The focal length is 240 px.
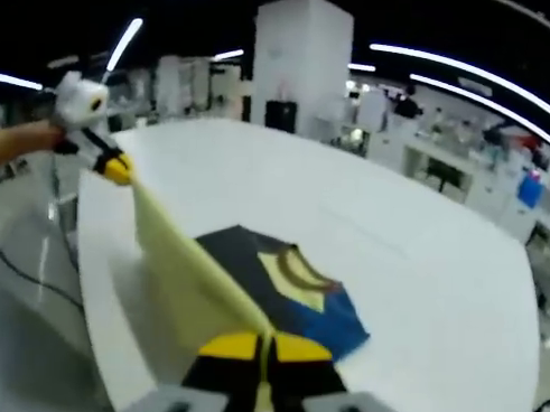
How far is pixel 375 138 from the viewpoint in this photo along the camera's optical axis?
7.380ft

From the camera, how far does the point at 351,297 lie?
0.348 m

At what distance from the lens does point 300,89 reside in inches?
105.89

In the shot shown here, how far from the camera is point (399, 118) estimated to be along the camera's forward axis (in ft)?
6.924

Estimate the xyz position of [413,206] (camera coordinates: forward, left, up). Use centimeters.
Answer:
(69.8, -47.1, 0.6)

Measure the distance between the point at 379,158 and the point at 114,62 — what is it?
5.880 m

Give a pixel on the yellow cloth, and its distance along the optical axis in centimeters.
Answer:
(187,270), 17.2 centimeters

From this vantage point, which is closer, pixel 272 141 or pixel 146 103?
pixel 272 141

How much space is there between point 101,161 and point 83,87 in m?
0.114

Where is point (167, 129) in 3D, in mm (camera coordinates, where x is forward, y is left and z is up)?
(1444, 732, 544)

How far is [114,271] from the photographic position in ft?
1.090

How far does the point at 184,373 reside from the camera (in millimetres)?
209

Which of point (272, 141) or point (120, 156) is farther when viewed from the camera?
point (272, 141)

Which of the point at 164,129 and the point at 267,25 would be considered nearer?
the point at 164,129

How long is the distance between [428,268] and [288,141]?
1.007 m

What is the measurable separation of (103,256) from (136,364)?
245 mm

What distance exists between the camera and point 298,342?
97mm

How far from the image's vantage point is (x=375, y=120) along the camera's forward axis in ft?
7.403
